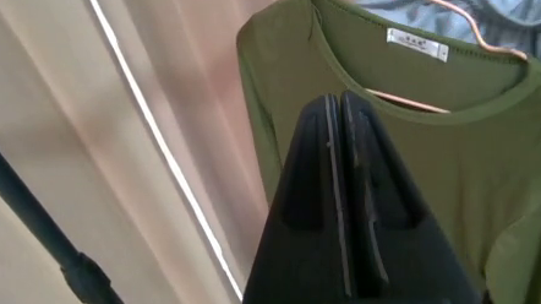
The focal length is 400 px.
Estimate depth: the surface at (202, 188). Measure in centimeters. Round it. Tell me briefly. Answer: The estimated depth of the surface at (202, 188) from the camera is 77 centimeters.
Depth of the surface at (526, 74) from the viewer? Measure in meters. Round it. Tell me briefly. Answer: The surface at (526, 74) has a depth from the camera of 0.31 meters.
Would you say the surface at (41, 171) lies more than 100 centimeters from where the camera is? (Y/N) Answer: N
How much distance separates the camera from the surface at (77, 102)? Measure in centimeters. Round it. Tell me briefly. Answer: The surface at (77, 102) is at a depth of 64 centimeters.
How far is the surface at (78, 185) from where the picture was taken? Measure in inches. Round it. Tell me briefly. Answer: The surface at (78, 185) appears at a camera distance of 28 inches.
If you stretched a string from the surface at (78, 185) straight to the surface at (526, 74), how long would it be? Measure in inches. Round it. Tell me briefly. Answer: The surface at (526, 74) lies at a distance from the surface at (78, 185) of about 27 inches.
